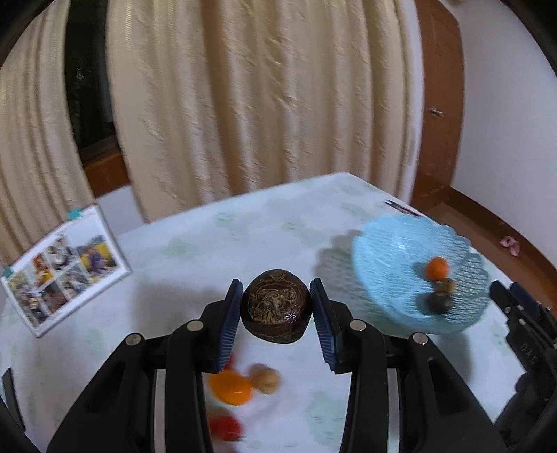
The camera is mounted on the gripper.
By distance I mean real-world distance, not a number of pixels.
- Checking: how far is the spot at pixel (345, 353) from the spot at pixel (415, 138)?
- Looks like 153.6 centimeters.
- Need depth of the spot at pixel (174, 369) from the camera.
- Somewhere near 5.1 centimeters.
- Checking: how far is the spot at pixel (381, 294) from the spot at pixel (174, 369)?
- 26.8 centimeters or so.
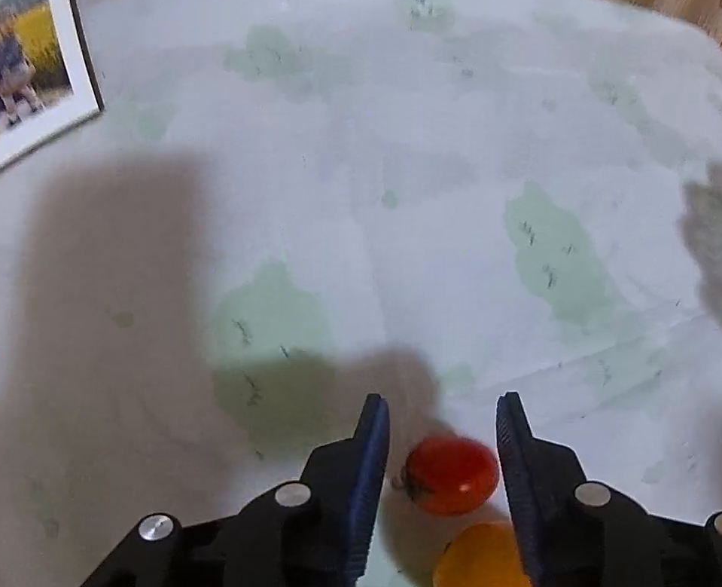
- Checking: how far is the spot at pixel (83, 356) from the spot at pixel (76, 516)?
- Looks like 5.9 centimeters.
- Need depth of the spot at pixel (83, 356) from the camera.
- Somewhere near 15.2 centimeters.
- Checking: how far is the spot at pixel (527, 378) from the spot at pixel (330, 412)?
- 7.1 centimeters or so.
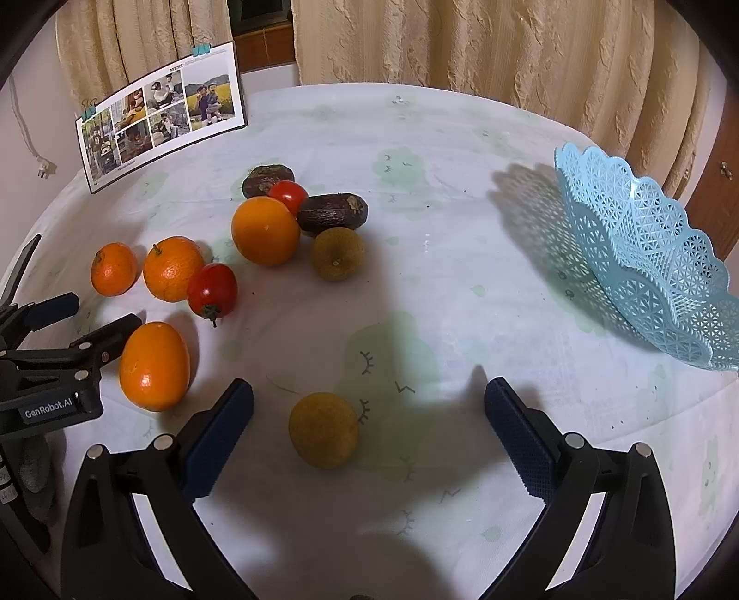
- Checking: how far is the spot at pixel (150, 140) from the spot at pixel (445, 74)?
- Looks like 57.7 centimeters.
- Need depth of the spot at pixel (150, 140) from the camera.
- Somewhere near 27.3 centimeters.
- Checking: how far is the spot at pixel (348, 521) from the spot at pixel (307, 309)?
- 9.8 centimeters or so.
